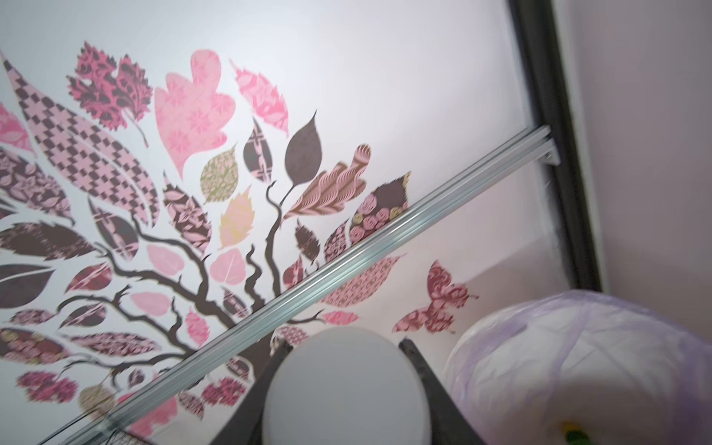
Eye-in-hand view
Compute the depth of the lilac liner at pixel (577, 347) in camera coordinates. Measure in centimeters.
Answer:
31.9cm
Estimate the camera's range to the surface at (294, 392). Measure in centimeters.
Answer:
6.8cm
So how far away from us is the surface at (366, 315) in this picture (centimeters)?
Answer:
49.4cm
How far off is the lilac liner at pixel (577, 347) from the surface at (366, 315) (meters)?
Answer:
0.312m
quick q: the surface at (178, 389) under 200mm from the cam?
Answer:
No
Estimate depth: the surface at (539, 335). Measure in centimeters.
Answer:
32.8cm
